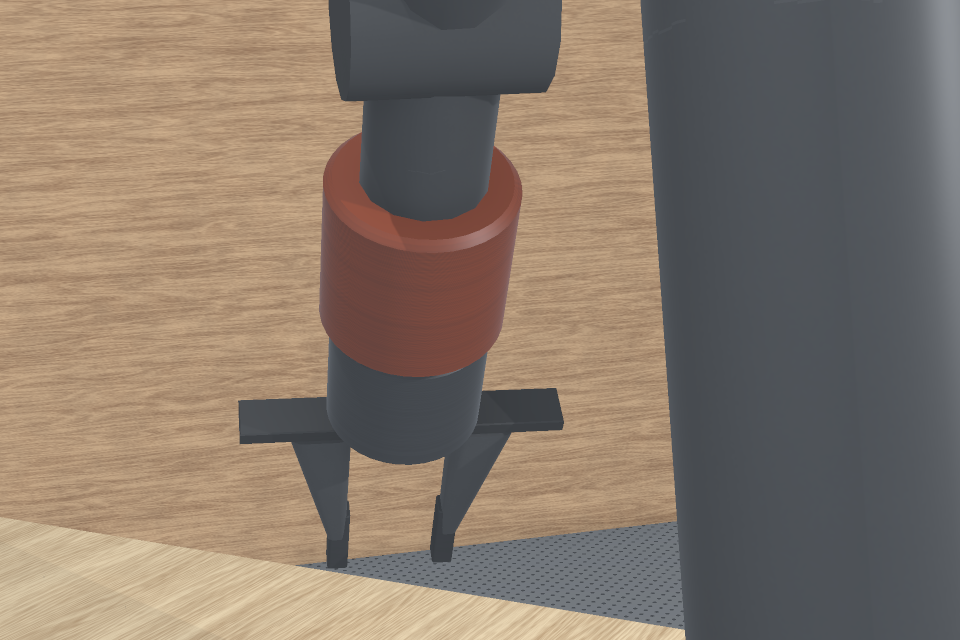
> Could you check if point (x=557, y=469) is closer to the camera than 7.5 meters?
Yes.
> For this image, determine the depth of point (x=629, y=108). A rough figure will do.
3.6 meters.
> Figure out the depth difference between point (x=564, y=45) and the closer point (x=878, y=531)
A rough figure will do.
3.4 meters.
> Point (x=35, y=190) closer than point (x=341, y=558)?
No.
